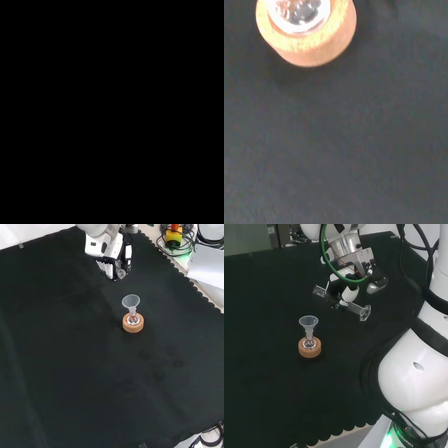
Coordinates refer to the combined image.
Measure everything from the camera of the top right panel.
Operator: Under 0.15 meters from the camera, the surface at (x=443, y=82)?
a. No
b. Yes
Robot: a.
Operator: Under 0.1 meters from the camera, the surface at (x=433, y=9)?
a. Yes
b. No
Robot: b.
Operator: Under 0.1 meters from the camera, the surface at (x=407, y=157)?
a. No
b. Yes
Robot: a.
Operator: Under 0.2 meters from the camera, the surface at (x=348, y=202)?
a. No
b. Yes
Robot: a.
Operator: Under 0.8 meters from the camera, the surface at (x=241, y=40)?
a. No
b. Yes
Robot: b.
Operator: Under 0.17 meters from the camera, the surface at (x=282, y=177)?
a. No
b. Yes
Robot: a.
